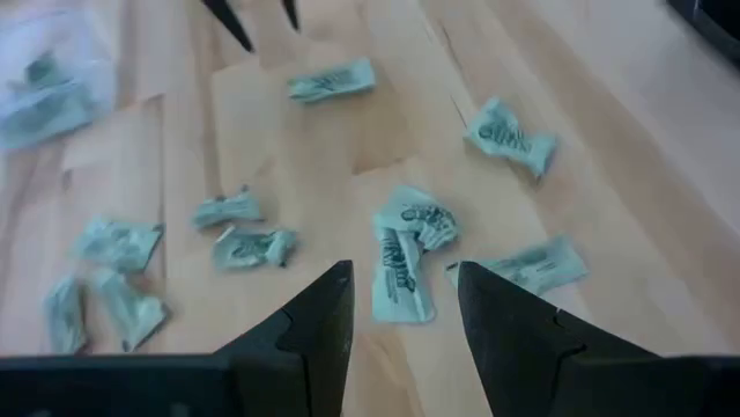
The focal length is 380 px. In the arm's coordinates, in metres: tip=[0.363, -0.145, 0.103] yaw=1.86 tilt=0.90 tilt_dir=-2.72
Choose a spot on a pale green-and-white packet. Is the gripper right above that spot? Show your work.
Pale green-and-white packet: pixel (348, 79)
Where the gripper would land: (424, 342)
Error right in the image ≈ -0.040 m
Error up in the image ≈ 0.176 m
Image right, in the arm's axes = (cos(yaw), sin(yaw)) = (cos(1.86), sin(1.86)) = (-0.285, 0.958)
Image up, in the arm's axes = (-sin(yaw), cos(yaw)) = (-0.958, -0.285)
Move = error right × image right + error up × image up = -0.040 × (-0.285, 0.958) + 0.176 × (-0.958, -0.285) = (-0.157, -0.088) m
Goal = tip + move = (0.363, -0.145) + (-0.157, -0.088) = (0.206, -0.233) m
Distance to move = √((-0.157)² + (-0.088)²) = 0.180 m
Lined up (within 0.02 m)? 0.180 ≥ 0.02, so no
